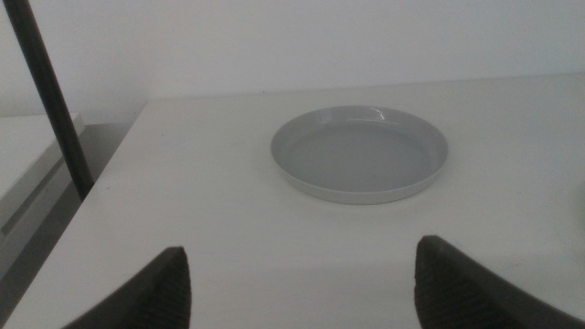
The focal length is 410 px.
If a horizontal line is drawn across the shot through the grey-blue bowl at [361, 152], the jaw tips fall below it.
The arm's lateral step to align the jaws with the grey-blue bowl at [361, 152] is 0.074 metres to the right.
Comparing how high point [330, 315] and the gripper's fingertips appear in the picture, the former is lower.
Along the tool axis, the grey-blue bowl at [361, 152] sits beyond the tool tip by 0.341 metres.
